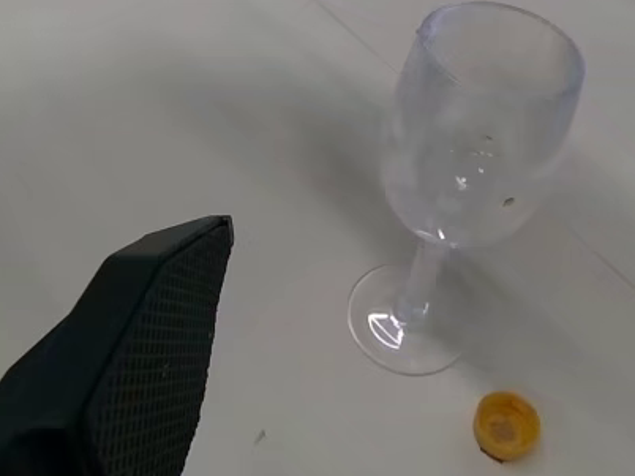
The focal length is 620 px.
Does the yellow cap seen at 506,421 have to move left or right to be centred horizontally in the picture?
Left

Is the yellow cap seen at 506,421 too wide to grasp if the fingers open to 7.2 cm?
No

